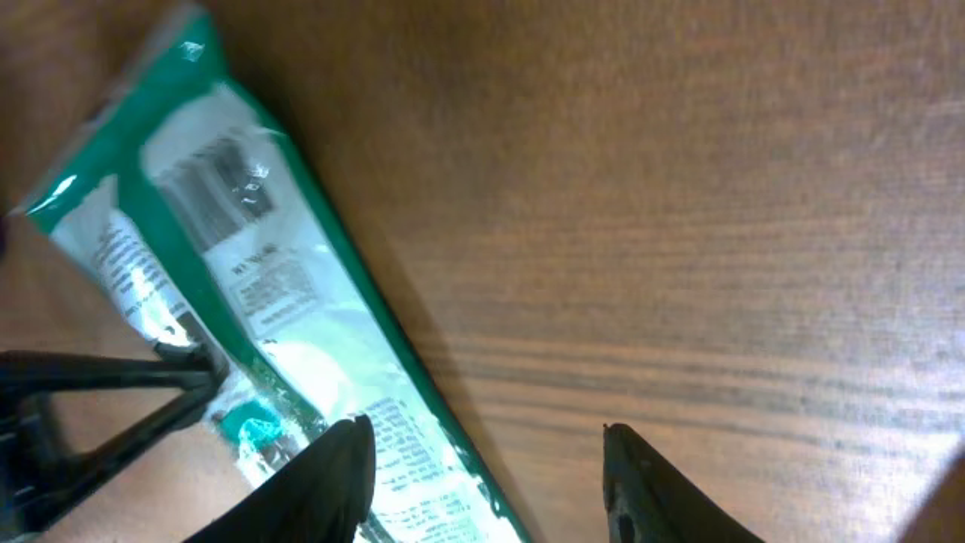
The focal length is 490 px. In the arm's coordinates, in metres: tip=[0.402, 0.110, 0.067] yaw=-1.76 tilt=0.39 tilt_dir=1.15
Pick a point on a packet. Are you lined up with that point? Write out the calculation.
Packet: pixel (178, 204)
Spot straight below the gripper: (563, 306)
Gap right in the image ≈ -0.146 m
Gap up in the image ≈ 0.026 m
Image right, in the arm's axes = (cos(yaw), sin(yaw)) = (cos(-1.76), sin(-1.76)) = (-0.188, -0.982)
Image up, in the arm's axes = (-sin(yaw), cos(yaw)) = (0.982, -0.188)
Move = gap right · image right + gap up · image up = -0.146 · (-0.188, -0.982) + 0.026 · (0.982, -0.188) = (0.053, 0.138) m
Goal = tip + move = (0.402, 0.110) + (0.053, 0.138) = (0.455, 0.248) m
Distance to move = √(0.053² + 0.138²) = 0.148 m
Lined up (within 0.02 m)? 0.148 ≥ 0.02, so no
